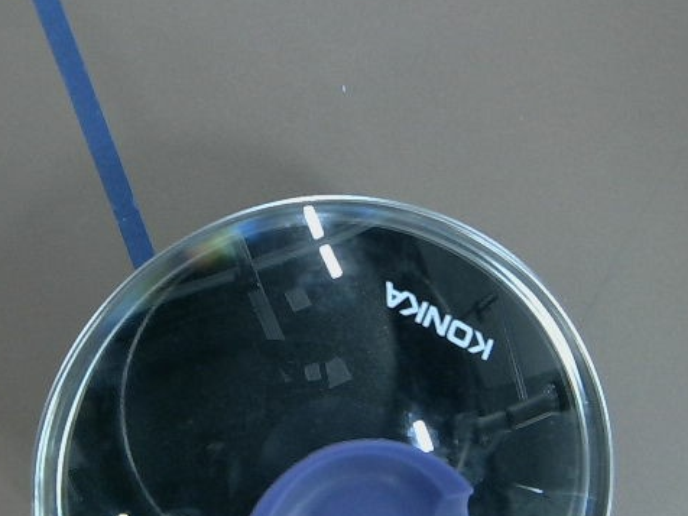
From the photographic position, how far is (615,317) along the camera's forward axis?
0.31m

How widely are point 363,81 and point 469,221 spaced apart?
0.249 ft

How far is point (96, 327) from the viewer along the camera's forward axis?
19.6 centimetres

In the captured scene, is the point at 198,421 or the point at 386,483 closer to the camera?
the point at 386,483

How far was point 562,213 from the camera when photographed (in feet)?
0.99

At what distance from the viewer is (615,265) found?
308 mm

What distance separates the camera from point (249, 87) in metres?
0.27

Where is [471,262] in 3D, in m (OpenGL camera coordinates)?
(0.042, -0.001, -0.221)

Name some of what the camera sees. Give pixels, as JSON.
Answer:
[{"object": "lid", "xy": [281, 382]}]

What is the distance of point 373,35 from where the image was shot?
28.2cm

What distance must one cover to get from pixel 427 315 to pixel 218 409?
77mm

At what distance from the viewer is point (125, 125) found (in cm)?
26.7

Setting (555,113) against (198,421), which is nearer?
(198,421)

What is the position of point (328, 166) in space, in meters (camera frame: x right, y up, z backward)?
(-0.006, 0.039, -0.283)

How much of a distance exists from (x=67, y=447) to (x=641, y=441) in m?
0.25

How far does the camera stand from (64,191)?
0.868 ft

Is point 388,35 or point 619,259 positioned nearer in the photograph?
point 388,35

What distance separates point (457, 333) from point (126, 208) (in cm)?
14.1
